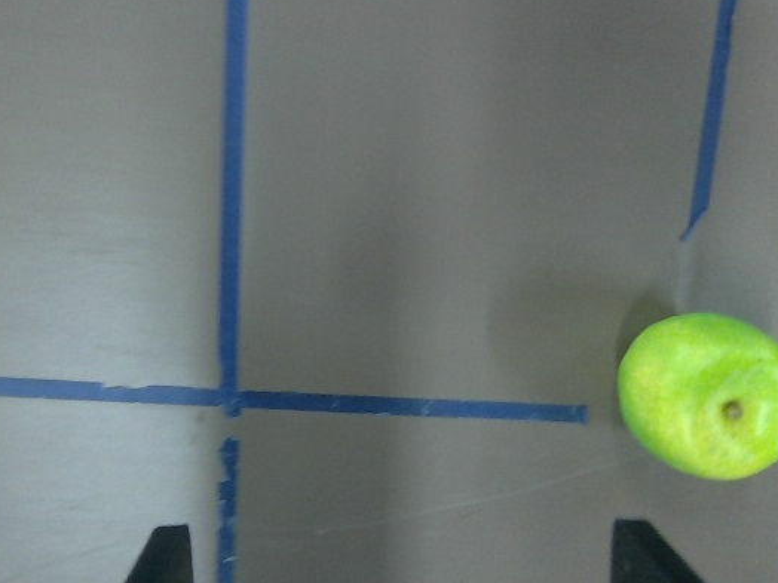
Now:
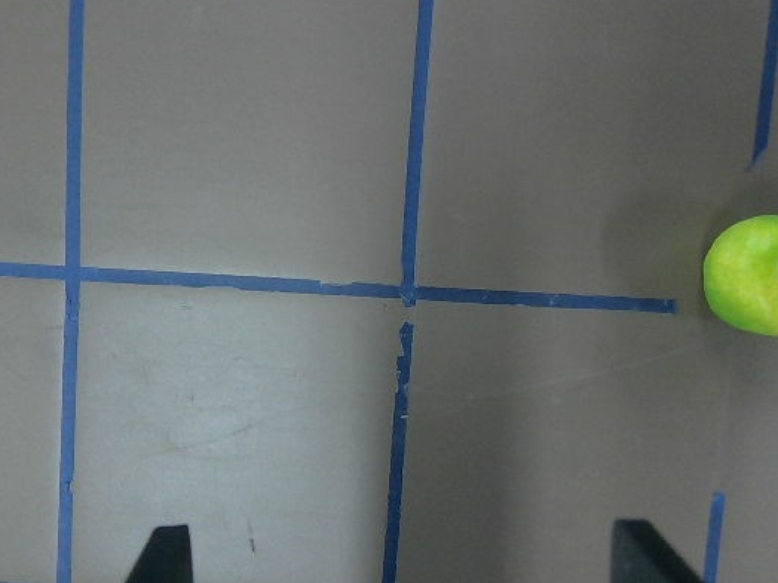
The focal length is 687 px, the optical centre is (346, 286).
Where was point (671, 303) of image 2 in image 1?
[580, 410]
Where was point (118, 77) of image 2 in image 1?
out of view
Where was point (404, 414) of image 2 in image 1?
[230, 556]
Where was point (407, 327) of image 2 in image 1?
[230, 443]
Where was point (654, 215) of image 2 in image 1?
[558, 297]
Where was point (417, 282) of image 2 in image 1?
[242, 385]
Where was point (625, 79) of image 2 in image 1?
[525, 113]
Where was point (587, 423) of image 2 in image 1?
[466, 562]
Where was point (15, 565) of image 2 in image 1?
out of view
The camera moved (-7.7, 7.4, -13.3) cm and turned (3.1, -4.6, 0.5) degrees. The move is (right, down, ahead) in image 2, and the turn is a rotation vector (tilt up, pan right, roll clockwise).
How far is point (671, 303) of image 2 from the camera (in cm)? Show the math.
Same point in image 1: (580, 410)
Lens distortion: small
With the camera's turn undone = (580, 410) rotated by (-3.1, 4.6, -0.5) degrees = (648, 451)
Disparity in y = 451 - 303 = 148 px
Pixels from centre = 451 - 286 = 165 px
Depth = (focal length * move down - pixels from centre * move ahead) / disparity = (687 * 7.4 - 165 * (-13.3)) / 148 = (5083.8 - (-2194.5)) / 148 = 7278.3 / 148 = 49.2 cm
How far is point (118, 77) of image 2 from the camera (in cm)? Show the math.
Same point in image 1: out of view, so can't triangulate
Estimated depth ≈ 47.8 cm
